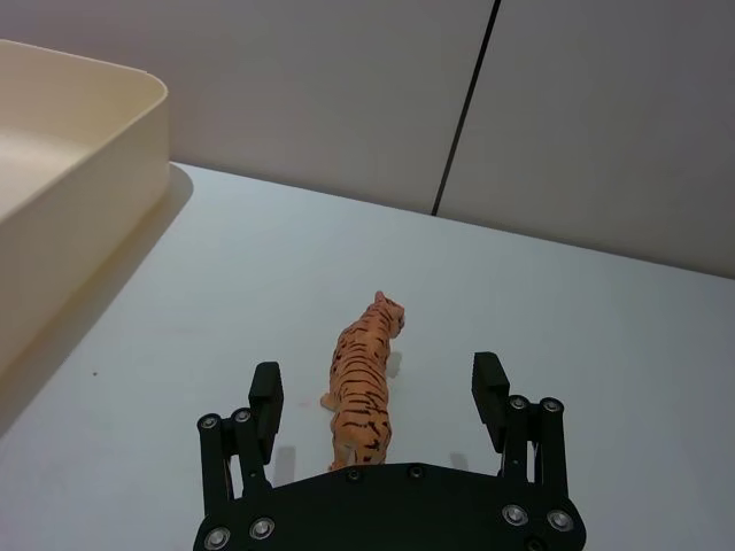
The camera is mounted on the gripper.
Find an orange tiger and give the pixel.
(361, 390)

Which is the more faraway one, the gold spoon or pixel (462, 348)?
gold spoon not visible

